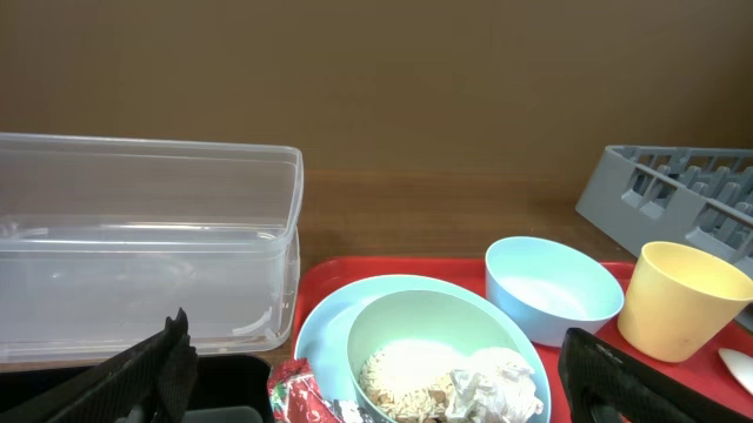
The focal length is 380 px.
Suppose the crumpled tissue located at (x=494, y=382) moved straight down the image without any sideways drift. Would it end up in the right half of the frame?
=> yes
From the middle of the image, which direction, right or left, should a sideways sweep go so that it reaches the border having never met the crumpled tissue located at (x=494, y=382)?
=> left
